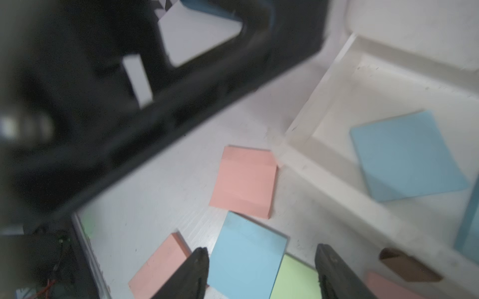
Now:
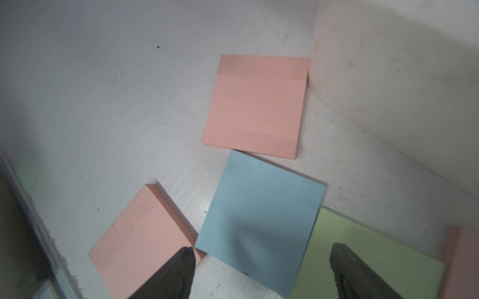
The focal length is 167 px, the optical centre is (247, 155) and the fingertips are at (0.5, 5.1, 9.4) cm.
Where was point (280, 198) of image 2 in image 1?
[258, 246]
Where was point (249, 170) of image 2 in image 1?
[239, 226]
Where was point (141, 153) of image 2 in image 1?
[169, 210]
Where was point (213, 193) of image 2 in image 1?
[215, 240]
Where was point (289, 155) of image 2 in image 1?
[265, 216]
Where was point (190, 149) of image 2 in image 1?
[202, 208]
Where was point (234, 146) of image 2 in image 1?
[230, 208]
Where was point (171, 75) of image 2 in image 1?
[192, 157]
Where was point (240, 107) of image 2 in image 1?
[235, 182]
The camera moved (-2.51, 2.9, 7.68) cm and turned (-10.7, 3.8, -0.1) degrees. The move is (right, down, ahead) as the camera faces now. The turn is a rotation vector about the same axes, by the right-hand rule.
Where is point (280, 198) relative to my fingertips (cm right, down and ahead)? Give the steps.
In image 1: (258, 246)
Lens distortion: small
Without the rotation = (258, 246) rotated by (10.7, -3.8, 0.1) degrees = (246, 209)
Disparity in x = 246 - 280 = -34 px
Pixels from centre = 246 - 247 = -1 px
Depth = (focal length * move right - pixels from centre * move ahead) / disparity = (167 * (-2.51) - (-1) * 7.68) / (-34) = (-419.17 - (-7.68)) / (-34) = -411.49 / (-34) = 12.1 cm
Right of the camera: about 2.4 cm
Down from the camera: about 2.9 cm
From the fingertips = (right, down, depth) - fingertips = (2.4, 2.9, 12.1) - (0.5, 5.1, 9.4) = (1.9, -2.2, 2.7) cm
Between the fingers? no
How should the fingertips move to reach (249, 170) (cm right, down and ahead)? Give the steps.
In image 1: (239, 226)
Lens distortion: small, but non-square pixels can throw off triangulation
Estimated depth: about 13.3 cm
Right of the camera = (x - centre x) * depth / focal length = (249 - 247) * 13.3 / 167 = 0.2 cm
Down from the camera = (y - centre y) * depth / focal length = (170 - 155) * 13.3 / 167 = 1.2 cm
From the fingertips = (right, down, depth) - fingertips = (0.2, 1.2, 13.3) - (0.5, 5.1, 9.4) = (-0.3, -3.9, 3.9) cm
Between the fingers? no
